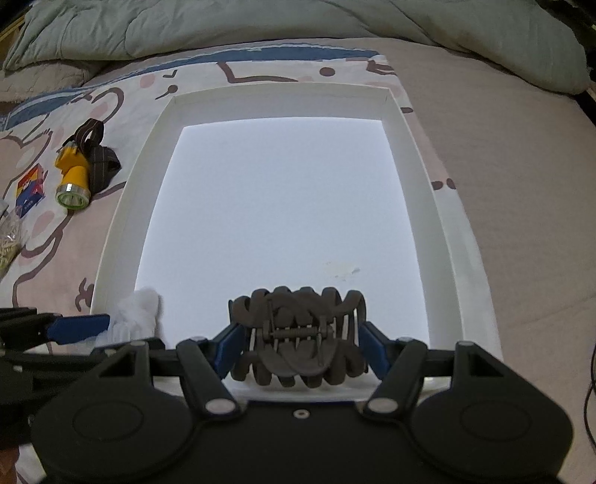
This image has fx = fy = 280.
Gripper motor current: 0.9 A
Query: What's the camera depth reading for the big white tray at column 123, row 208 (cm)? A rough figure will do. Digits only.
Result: 21
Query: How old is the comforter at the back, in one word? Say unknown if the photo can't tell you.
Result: Unknown
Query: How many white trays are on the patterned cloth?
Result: There is one white tray.
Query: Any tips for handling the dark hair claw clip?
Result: Hold it firmly but gently so the plastic teeth don't snap and the spring doesn't pop it open.
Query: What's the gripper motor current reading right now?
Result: It's 0.9 A.
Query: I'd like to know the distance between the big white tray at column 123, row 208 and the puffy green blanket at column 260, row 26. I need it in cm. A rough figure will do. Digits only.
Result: 50
